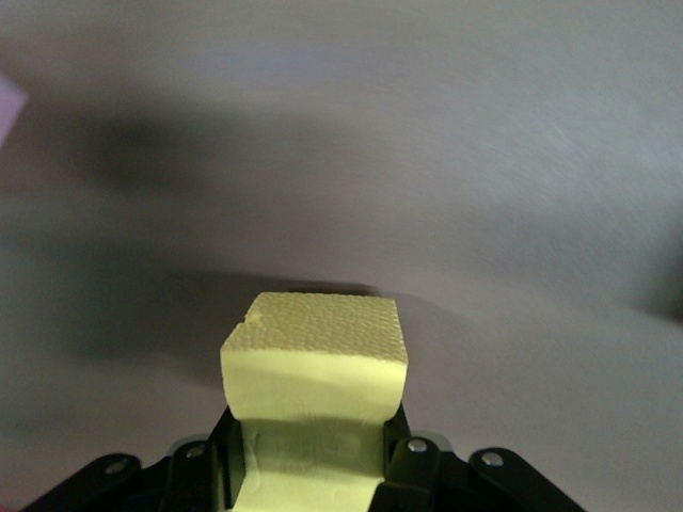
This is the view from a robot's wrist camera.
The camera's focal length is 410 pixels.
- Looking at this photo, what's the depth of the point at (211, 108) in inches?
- The depth is 7.2 inches.
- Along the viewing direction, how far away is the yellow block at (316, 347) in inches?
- Approximately 5.0 inches.
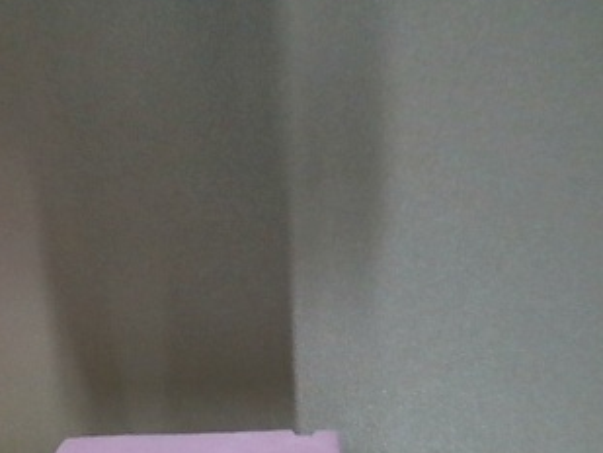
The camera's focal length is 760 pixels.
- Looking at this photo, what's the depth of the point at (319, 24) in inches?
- The depth is 8.5 inches.
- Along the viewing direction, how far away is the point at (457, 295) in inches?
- Approximately 8.9 inches.
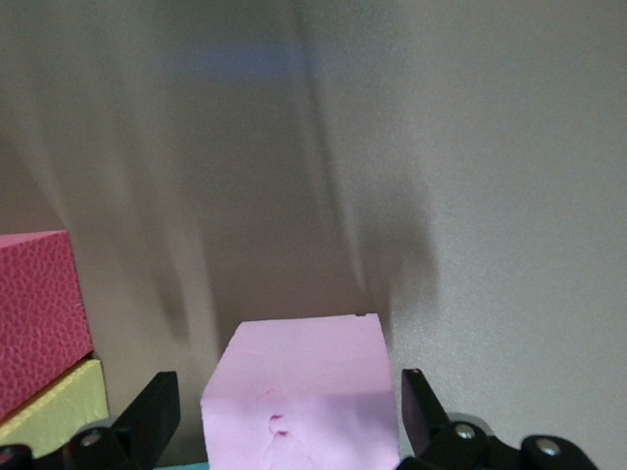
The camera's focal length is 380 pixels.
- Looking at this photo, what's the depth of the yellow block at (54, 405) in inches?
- The depth is 6.1 inches.
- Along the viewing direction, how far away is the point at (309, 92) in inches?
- Approximately 6.2 inches.
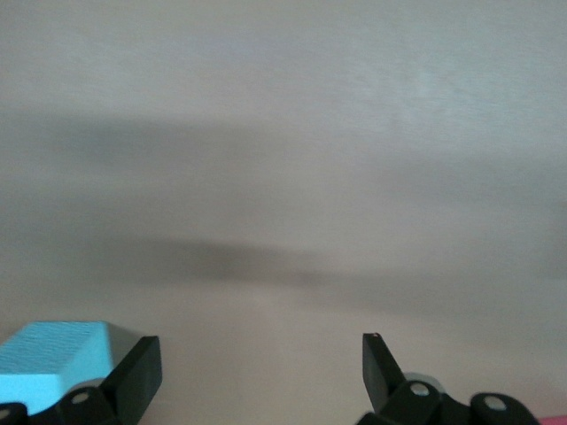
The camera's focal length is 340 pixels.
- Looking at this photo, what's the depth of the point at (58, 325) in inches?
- The depth is 10.4 inches.
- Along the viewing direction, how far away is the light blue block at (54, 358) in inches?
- Approximately 8.8 inches.
